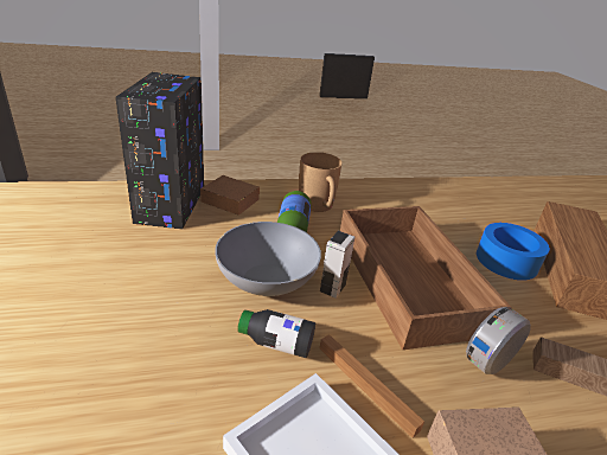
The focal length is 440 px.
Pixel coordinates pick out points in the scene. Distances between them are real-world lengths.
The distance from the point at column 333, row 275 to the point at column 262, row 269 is 12.1 centimeters.
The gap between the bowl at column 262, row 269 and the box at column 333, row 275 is 0.6 centimeters.
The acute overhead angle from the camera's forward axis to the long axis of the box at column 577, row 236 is 14°.
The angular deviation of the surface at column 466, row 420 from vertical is 90°.
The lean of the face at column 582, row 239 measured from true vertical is 90°.
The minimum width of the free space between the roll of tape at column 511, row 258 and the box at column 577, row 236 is 1.3 centimeters.
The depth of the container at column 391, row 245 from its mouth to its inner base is 5.1 centimeters.
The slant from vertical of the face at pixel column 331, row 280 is 0°.
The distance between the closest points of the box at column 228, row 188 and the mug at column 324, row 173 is 7.7 centimeters.
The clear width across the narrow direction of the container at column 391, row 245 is 13.8 centimeters.
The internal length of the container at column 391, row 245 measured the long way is 25.9 centimeters.
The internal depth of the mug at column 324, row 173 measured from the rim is 9.2 centimeters.
